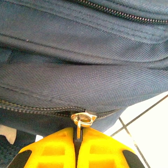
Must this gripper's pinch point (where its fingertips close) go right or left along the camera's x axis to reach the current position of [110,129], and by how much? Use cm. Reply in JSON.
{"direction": "right", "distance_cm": 4.2}

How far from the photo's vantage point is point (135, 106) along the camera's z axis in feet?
0.682

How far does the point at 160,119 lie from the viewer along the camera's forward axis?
0.214 m

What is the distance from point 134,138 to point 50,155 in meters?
0.165

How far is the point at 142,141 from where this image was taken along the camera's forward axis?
19.8 cm

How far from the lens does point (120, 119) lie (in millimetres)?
198

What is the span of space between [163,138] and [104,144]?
0.178 metres

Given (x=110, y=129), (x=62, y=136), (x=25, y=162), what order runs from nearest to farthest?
(x=25, y=162) → (x=62, y=136) → (x=110, y=129)

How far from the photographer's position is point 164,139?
20.8cm

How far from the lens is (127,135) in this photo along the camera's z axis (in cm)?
19.5

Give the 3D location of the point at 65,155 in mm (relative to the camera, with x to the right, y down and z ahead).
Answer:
(-8, 31, 60)

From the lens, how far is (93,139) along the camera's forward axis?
75 millimetres

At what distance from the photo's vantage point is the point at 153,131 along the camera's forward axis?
20.7cm

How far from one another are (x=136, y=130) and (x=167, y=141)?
5.0 centimetres

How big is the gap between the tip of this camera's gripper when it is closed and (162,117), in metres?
0.175

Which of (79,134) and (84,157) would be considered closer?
(84,157)

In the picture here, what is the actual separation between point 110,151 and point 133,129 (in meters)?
0.150

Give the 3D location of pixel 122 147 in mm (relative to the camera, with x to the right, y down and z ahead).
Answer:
(19, 31, 68)

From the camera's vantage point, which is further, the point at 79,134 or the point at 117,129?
the point at 117,129

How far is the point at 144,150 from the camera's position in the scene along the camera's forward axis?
19.6cm

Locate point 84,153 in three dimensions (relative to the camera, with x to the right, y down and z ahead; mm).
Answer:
(0, 31, 62)

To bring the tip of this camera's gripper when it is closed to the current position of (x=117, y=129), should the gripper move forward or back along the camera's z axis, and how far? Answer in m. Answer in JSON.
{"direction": "forward", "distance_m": 0.100}

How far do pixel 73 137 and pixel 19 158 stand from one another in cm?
3.0

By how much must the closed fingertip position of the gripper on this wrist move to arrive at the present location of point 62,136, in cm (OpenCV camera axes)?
(-0.6, -0.5, -1.6)

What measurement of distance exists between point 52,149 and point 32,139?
0.312 ft

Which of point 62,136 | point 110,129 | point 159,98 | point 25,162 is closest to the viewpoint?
point 25,162

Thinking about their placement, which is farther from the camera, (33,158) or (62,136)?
(62,136)
